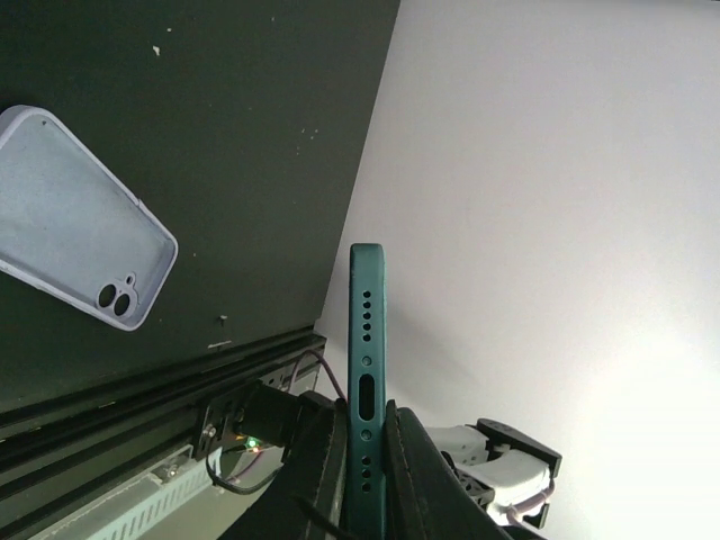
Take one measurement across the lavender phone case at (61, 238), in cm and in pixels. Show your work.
Real span ≈ 7.8 cm
Edges: (37, 289), (100, 162)
Apparent span = √((100 − 37)² + (289 − 162)²) = 142 px
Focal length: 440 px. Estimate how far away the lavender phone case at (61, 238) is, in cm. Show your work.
Distance from the camera = focal length × real span ÷ apparent span = 440 × 7.8 ÷ 142 = 24.2 cm
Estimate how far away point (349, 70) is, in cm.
60.6
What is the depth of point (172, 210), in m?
0.34
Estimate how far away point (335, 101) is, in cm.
59.0
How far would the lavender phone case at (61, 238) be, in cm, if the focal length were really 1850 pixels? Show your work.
Distance from the camera = focal length × real span ÷ apparent span = 1850 × 7.8 ÷ 142 = 101.6 cm
